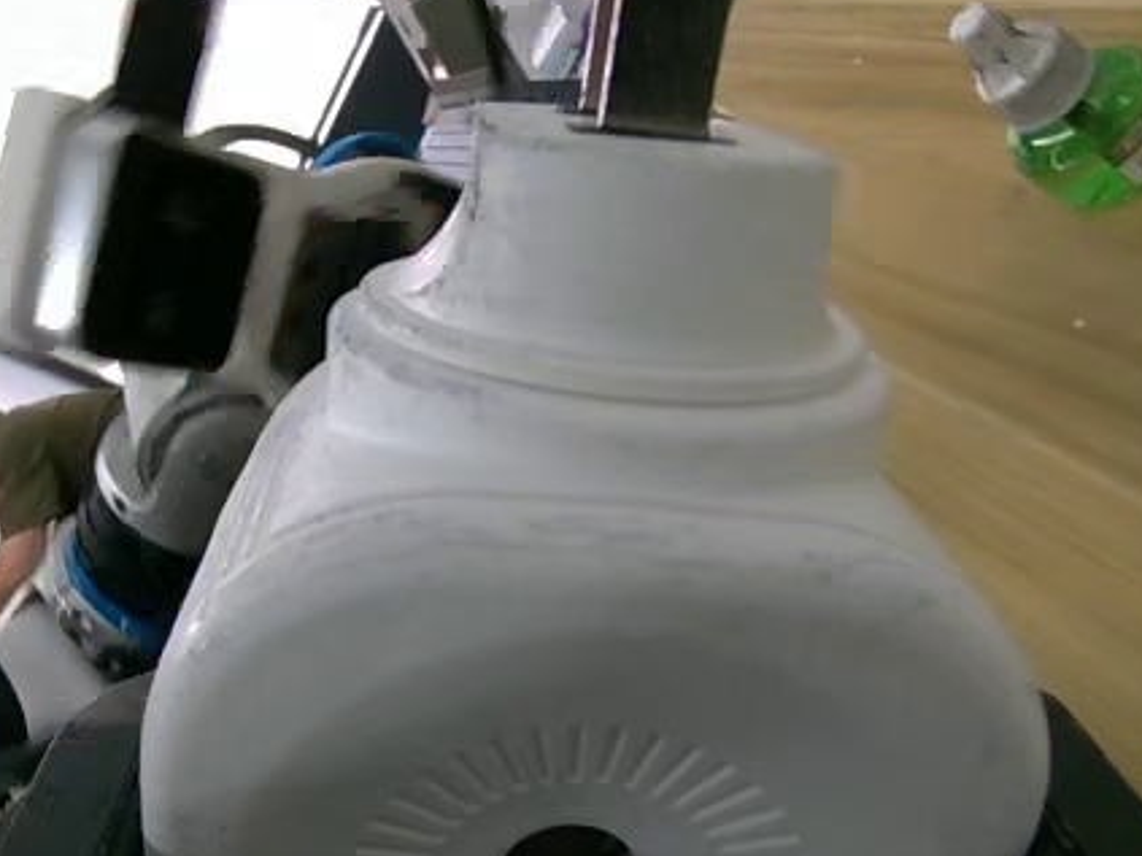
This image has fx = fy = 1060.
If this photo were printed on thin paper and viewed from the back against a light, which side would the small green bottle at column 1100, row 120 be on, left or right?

left

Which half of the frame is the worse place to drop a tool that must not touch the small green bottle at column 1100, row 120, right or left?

right

